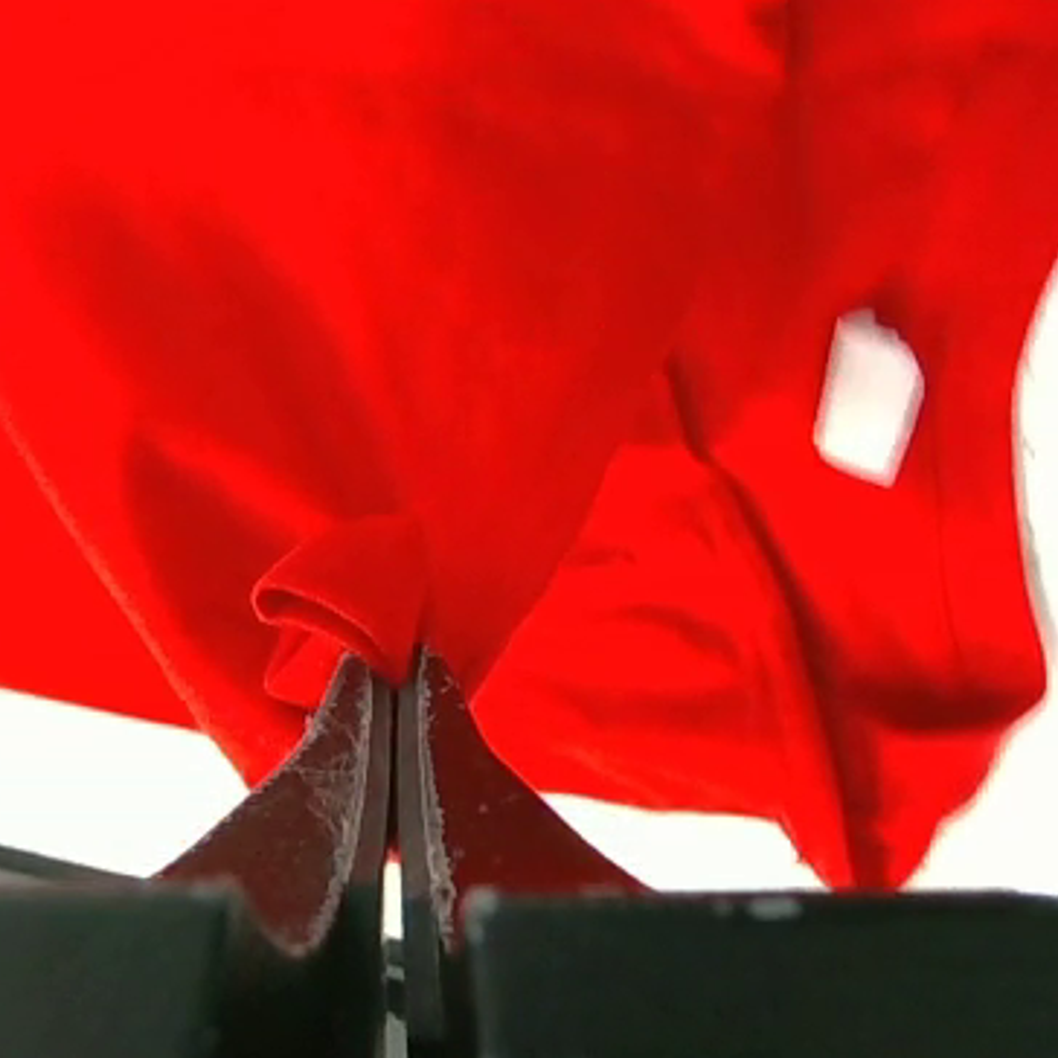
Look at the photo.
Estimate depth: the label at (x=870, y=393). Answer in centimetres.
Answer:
23 centimetres
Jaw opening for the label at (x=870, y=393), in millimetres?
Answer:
18 millimetres
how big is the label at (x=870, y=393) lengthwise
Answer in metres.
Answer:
0.03 metres
